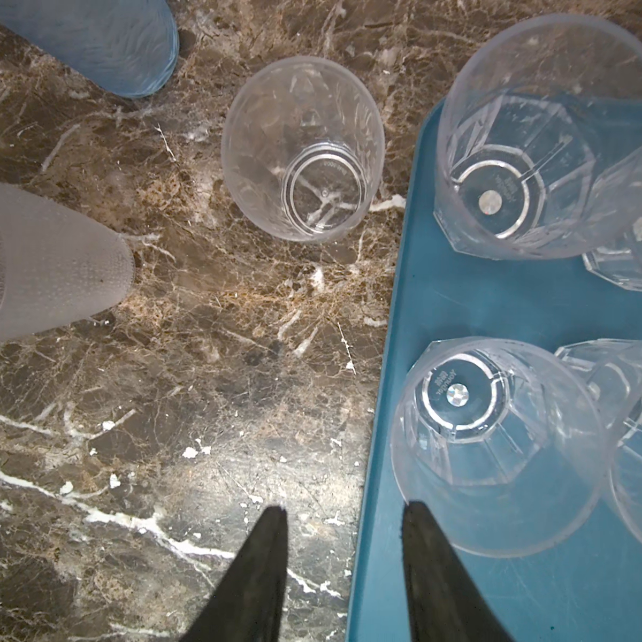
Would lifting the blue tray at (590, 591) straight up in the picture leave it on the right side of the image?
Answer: yes
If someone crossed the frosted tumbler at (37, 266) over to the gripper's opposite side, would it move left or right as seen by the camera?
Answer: right
